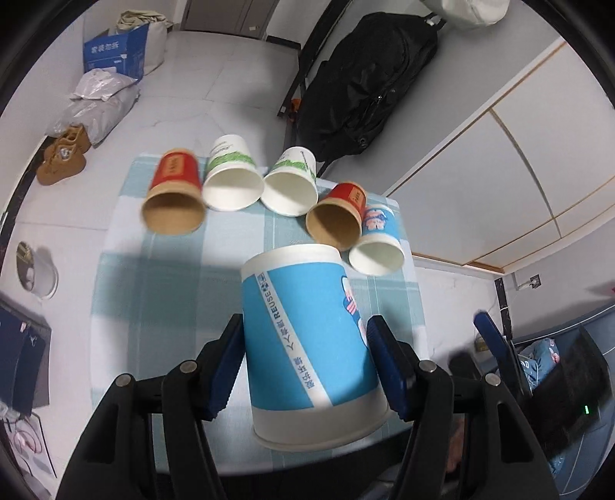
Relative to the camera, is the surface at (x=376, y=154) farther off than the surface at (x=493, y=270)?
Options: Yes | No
No
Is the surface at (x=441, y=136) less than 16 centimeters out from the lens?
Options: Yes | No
No
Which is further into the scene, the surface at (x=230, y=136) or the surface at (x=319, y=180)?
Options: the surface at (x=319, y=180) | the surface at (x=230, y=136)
the surface at (x=319, y=180)
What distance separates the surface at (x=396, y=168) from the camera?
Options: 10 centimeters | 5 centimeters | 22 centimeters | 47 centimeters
47 centimeters
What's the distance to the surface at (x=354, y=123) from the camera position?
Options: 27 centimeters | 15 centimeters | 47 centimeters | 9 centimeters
47 centimeters
